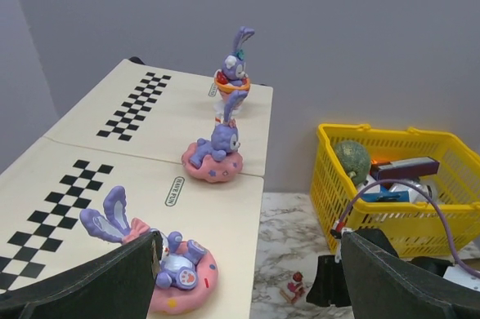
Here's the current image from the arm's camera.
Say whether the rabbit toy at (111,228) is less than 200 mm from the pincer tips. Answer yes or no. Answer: yes
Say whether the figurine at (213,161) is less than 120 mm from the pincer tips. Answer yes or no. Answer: no
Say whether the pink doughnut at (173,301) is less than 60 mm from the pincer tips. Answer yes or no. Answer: no
